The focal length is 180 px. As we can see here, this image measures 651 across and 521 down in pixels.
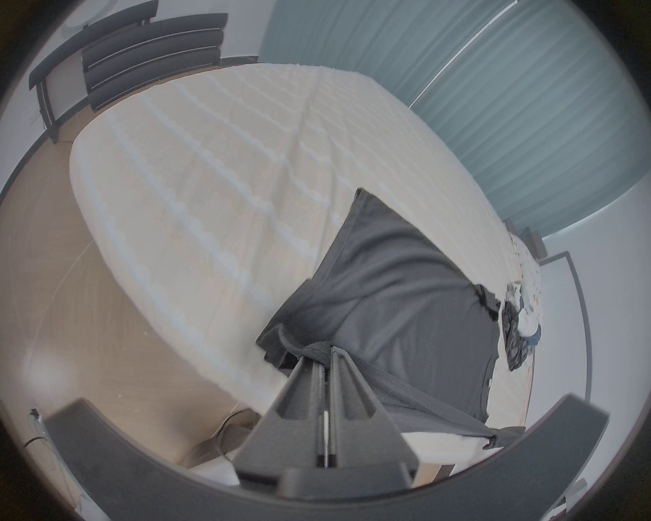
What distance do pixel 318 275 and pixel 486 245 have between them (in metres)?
0.73

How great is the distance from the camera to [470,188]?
2.385 ft

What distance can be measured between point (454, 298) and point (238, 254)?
1.304ft

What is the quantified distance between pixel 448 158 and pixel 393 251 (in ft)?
2.91

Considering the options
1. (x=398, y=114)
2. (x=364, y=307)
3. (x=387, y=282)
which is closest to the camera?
(x=364, y=307)

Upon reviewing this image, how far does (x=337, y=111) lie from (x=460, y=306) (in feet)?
1.85

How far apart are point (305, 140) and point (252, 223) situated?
20.4 cm

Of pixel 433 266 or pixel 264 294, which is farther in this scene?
pixel 433 266

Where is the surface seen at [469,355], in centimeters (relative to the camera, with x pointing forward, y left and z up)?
(28.7, -31.4, -20.7)

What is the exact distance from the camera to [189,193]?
0.558ft

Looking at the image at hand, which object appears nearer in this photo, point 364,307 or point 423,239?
point 364,307

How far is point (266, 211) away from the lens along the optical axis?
0.20 meters

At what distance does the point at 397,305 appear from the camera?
23.9 cm

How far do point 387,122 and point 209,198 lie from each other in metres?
0.64

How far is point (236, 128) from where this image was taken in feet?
0.75

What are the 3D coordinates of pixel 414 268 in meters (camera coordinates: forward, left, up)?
(0.279, -0.152, -0.014)

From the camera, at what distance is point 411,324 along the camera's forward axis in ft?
0.79

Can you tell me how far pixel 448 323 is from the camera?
0.28m

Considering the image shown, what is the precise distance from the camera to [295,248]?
20.8 centimetres

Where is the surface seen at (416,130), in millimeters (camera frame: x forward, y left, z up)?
(650, -430, 609)

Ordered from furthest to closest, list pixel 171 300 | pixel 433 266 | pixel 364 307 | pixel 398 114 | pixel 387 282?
pixel 398 114 > pixel 433 266 > pixel 387 282 > pixel 364 307 > pixel 171 300

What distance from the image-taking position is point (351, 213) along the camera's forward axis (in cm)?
25.4

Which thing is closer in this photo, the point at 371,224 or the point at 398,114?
the point at 371,224
